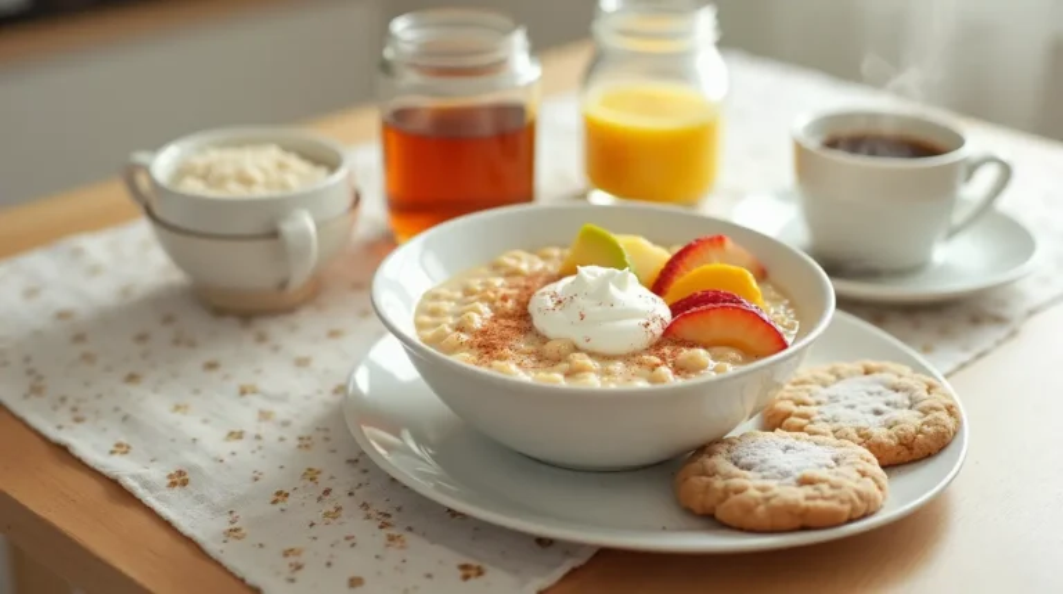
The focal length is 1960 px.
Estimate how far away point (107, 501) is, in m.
0.734
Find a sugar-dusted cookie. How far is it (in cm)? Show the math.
Location: (781, 481)
Edges: (676, 481), (883, 483)
Size in the image = sqrt((883 - 676)^2 + (483 - 481)^2) = 207 px
Actual size ≈ 7.4 cm
Distance = focal length * actual size / size in the image = 1960 * 7.4 / 207 = 70.1 cm
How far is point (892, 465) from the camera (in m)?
0.727
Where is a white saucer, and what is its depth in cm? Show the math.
Location: (594, 496)
Edges: (361, 446), (954, 474)
Size in the image = sqrt((954 - 361)^2 + (474 - 446)^2) = 594 px
Actual size ≈ 21.9 cm
Distance = focal length * actual size / size in the image = 1960 * 21.9 / 594 = 72.3 cm
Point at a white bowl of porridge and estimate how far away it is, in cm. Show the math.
Location: (601, 324)
Edges: (377, 312), (817, 333)
Size in the image = sqrt((817 - 377)^2 + (333 - 312)^2) = 441 px
Actual size ≈ 16.7 cm
Distance = focal length * actual size / size in the image = 1960 * 16.7 / 441 = 74.2 cm
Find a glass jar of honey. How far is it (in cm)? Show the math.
Location: (456, 117)
Edges: (444, 219), (467, 9)
Size in the image = sqrt((467 - 444)^2 + (219 - 9)^2) = 211 px
Actual size ≈ 10.0 cm
Distance = focal length * actual size / size in the image = 1960 * 10.0 / 211 = 92.9 cm
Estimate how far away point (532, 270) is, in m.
0.808
